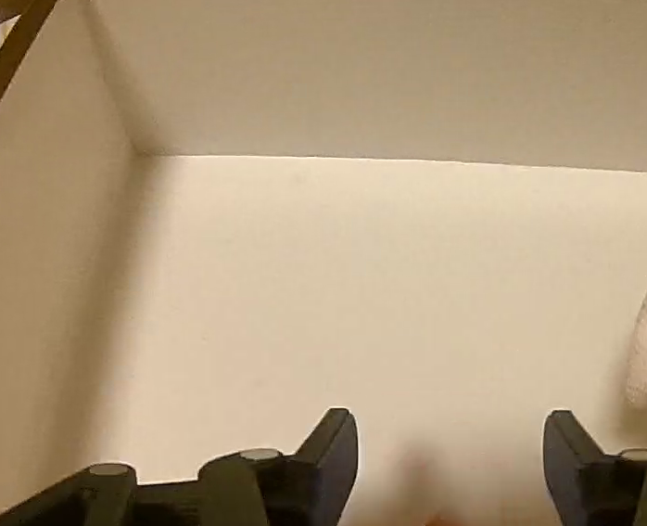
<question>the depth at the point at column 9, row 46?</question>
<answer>about 211 mm</answer>
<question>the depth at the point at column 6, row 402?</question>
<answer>about 217 mm</answer>
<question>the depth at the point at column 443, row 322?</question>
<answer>about 273 mm</answer>
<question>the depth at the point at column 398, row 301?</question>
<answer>about 281 mm</answer>
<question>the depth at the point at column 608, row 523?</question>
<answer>about 93 mm</answer>
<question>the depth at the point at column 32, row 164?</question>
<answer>about 234 mm</answer>
